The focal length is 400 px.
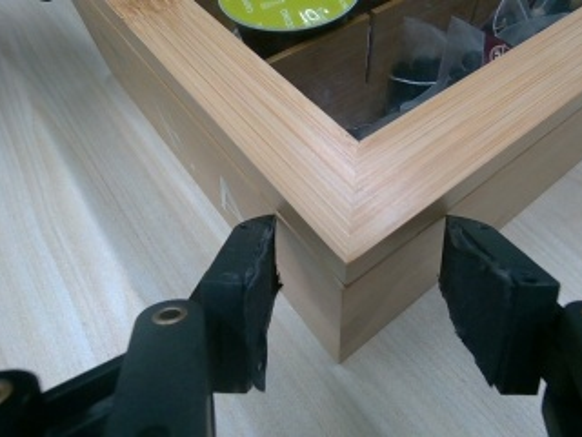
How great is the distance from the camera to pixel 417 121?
0.322 ft

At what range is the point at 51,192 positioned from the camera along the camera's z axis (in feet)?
0.691

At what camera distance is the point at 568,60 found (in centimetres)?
10.7

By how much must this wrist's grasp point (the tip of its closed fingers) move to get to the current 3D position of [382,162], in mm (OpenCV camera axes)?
(3, -19, -20)

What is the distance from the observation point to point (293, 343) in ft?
0.517

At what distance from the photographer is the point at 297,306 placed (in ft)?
0.501

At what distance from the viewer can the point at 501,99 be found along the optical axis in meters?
0.101

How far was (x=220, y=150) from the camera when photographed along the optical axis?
0.102 meters

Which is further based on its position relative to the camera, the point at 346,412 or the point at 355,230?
the point at 346,412

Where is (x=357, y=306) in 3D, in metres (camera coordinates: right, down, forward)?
(0.016, 0.021, 0.093)

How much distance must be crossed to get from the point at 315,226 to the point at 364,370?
89mm

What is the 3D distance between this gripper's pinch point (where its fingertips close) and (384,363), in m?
0.066

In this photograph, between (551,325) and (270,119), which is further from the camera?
(270,119)

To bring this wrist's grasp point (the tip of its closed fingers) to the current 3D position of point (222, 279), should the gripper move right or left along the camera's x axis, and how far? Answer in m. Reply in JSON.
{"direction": "left", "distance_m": 0.030}

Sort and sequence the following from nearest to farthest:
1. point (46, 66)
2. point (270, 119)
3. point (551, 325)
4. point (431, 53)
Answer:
point (551, 325), point (270, 119), point (431, 53), point (46, 66)

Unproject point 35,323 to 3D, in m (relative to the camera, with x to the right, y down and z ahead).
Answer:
(-0.105, 0.043, 0.173)

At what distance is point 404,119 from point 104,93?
215 mm

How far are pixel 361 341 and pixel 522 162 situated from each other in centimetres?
8.6

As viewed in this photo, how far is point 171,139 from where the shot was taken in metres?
0.191

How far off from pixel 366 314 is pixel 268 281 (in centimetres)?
3.9

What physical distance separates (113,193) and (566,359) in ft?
0.663

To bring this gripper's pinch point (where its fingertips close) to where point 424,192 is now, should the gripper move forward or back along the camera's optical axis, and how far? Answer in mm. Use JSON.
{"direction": "back", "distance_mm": 25}

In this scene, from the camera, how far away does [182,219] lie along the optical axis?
195mm

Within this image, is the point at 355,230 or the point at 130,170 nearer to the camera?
the point at 355,230

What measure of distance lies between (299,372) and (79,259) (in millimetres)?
113

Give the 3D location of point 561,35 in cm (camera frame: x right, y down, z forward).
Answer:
(8.3, -5.6, 11.4)

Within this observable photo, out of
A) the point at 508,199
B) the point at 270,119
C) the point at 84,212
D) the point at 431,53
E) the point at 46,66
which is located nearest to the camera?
the point at 270,119
